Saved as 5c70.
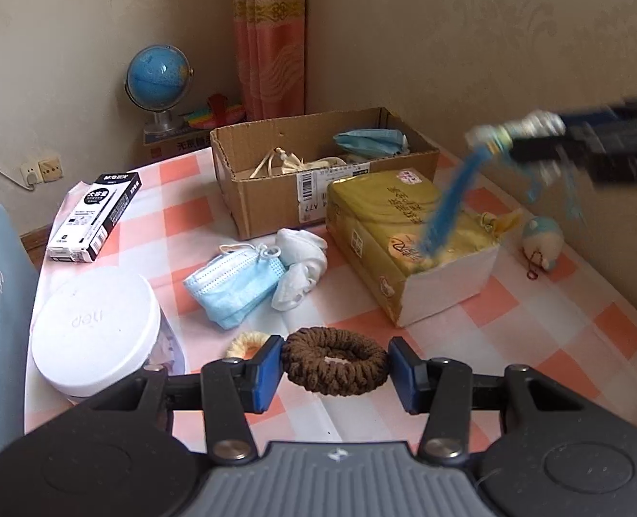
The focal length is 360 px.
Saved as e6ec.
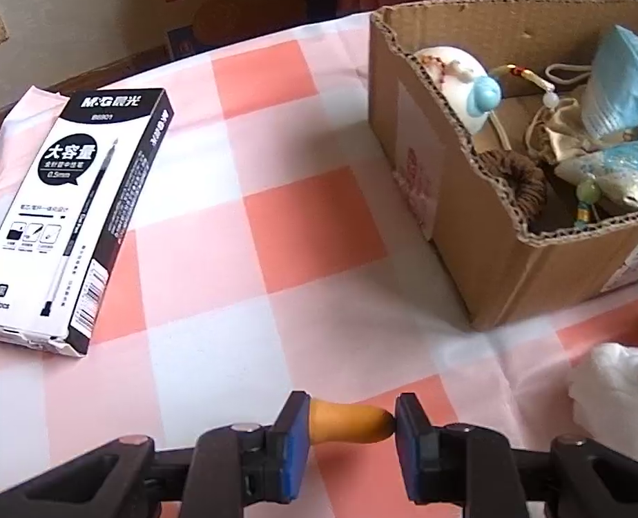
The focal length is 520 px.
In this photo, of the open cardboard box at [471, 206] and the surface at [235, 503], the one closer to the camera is the surface at [235, 503].
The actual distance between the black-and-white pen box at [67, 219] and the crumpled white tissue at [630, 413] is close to 10 inches.
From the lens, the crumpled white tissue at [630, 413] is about 6 inches away.
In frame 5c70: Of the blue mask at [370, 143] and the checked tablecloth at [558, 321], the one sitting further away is the blue mask.
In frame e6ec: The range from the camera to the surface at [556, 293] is 7 inches.
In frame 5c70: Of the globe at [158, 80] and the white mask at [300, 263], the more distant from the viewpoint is the globe.
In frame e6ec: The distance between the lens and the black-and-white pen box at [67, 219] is 9 inches.
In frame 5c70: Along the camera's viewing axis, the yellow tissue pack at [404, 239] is 10 inches out.
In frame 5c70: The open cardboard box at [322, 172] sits 13 inches from the camera.
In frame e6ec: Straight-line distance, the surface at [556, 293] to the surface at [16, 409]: 9 inches.
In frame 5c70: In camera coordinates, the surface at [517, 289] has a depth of 12 inches.
